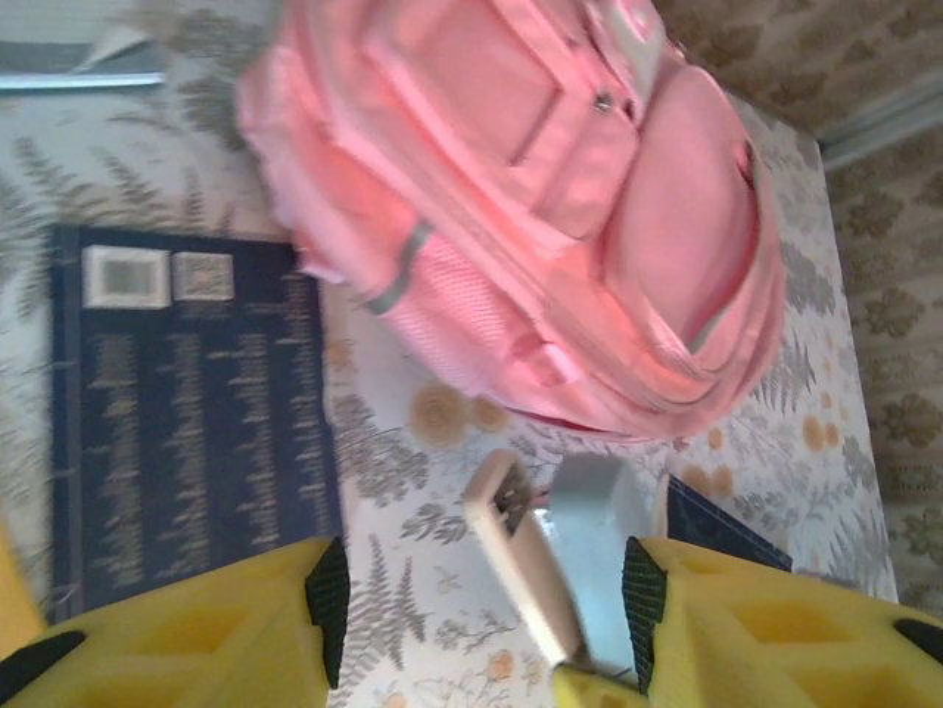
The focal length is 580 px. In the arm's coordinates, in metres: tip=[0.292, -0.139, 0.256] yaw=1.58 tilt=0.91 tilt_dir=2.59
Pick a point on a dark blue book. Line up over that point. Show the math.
Dark blue book: at (195, 468)
Going straight down, the gripper lands at: (218, 535)
Gap right in the image ~ -0.015 m
Gap up in the image ~ 0.032 m
Image right, in the arm's axes = (cos(yaw), sin(yaw)) = (cos(1.58), sin(1.58)) = (-0.009, 1.000)
Image up, in the arm's axes = (-sin(yaw), cos(yaw)) = (-1.000, -0.009)
Move = gap right * image right + gap up * image up = -0.015 * (-0.009, 1.000) + 0.032 * (-1.000, -0.009) = (-0.032, -0.015) m
Goal = tip + move = (0.292, -0.139) + (-0.032, -0.015) = (0.260, -0.154) m
Length of the move = sqrt((-0.032)**2 + (-0.015)**2) = 0.035 m
Lined up before the move (within 0.02 m)? 0.035 >= 0.02, so no
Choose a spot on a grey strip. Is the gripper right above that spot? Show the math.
Grey strip: at (391, 295)
Going straight down, the gripper lands at: (218, 535)
Gap right in the image ~ 0.056 m
Gap up in the image ~ 0.114 m
Image right, in the arm's axes = (cos(yaw), sin(yaw)) = (cos(1.58), sin(1.58)) = (-0.009, 1.000)
Image up, in the arm's axes = (-sin(yaw), cos(yaw)) = (-1.000, -0.009)
Move = gap right * image right + gap up * image up = 0.056 * (-0.009, 1.000) + 0.114 * (-1.000, -0.009) = (-0.115, 0.055) m
Goal = tip + move = (0.292, -0.139) + (-0.115, 0.055) = (0.177, -0.084) m
Length of the move = sqrt((-0.115)**2 + 0.055**2) = 0.127 m
Lined up (within 0.02 m)? 0.127 >= 0.02, so no
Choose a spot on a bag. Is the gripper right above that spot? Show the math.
Bag: at (535, 191)
Going straight down, the gripper lands at: (218, 535)
Gap right in the image ~ 0.119 m
Gap up in the image ~ 0.173 m
Image right, in the arm's axes = (cos(yaw), sin(yaw)) = (cos(1.58), sin(1.58)) = (-0.009, 1.000)
Image up, in the arm's axes = (-sin(yaw), cos(yaw)) = (-1.000, -0.009)
Move = gap right * image right + gap up * image up = 0.119 * (-0.009, 1.000) + 0.173 * (-1.000, -0.009) = (-0.174, 0.117) m
Goal = tip + move = (0.292, -0.139) + (-0.174, 0.117) = (0.118, -0.022) m
Length of the move = sqrt((-0.174)**2 + 0.117**2) = 0.210 m
Lined up (within 0.02 m)? 0.210 >= 0.02, so no
